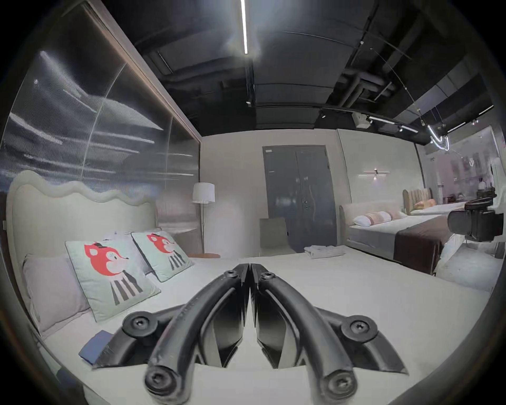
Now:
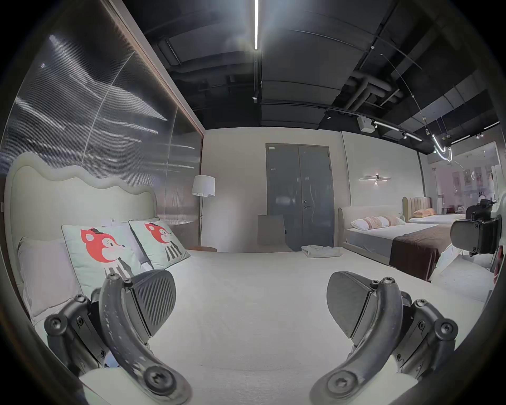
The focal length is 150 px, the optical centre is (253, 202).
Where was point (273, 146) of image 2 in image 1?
[270, 149]
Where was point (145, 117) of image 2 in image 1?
[141, 128]
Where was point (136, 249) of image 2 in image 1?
[140, 260]
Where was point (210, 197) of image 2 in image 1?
[211, 204]
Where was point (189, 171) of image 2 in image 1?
[188, 178]
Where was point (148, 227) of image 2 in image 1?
[151, 238]
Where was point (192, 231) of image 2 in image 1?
[195, 238]
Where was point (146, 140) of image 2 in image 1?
[143, 150]
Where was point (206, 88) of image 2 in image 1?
[200, 95]
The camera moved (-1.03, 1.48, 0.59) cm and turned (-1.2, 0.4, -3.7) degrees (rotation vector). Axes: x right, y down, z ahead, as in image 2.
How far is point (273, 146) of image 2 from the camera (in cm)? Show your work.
In image 1: (270, 149)
Lens distortion: small
With the camera's turn undone = (270, 149) rotated by (1.2, -0.4, 3.7) degrees = (273, 147)
Shift in y = 147 - 146 = 1 px, too small to triangulate
Depth by eye ~ 302.4 cm
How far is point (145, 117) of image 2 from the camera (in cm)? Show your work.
In image 1: (141, 128)
Lens distortion: too large to triangulate
Depth by eye ~ 120.7 cm
